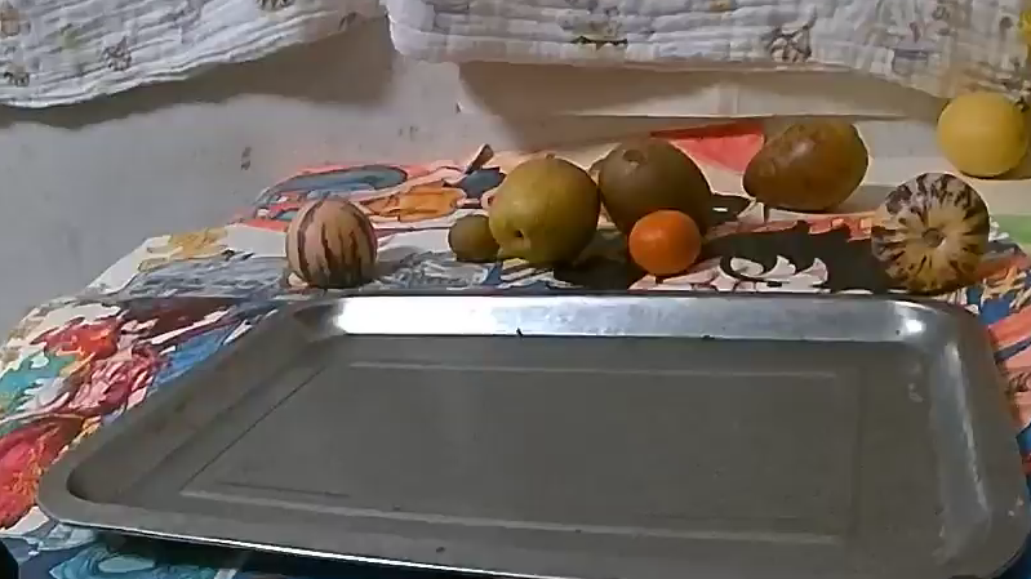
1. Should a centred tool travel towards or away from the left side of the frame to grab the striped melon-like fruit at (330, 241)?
towards
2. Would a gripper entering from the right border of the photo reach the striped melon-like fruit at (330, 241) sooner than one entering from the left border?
no
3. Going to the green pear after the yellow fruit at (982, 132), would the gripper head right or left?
left
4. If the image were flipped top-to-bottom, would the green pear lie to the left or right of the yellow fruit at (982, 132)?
left
